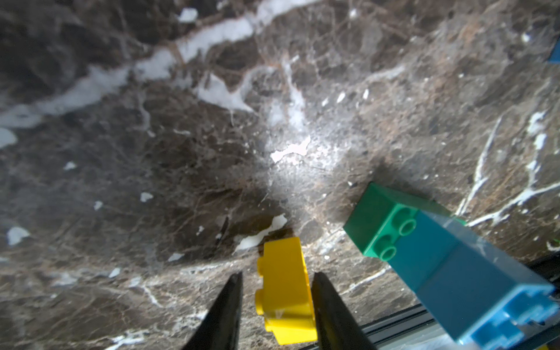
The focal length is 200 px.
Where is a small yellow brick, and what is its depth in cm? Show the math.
Position in the image: (286, 291)
Edges: (255, 297), (310, 288)
Apparent size = √((310 − 255)² + (297 − 288)²) = 56 px
Physical size ≈ 2.4 cm
Depth = focal length × physical size ÷ apparent size = 200 × 2.4 ÷ 56 = 8.6 cm
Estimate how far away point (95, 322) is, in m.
0.10
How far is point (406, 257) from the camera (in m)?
0.10
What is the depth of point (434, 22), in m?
0.08
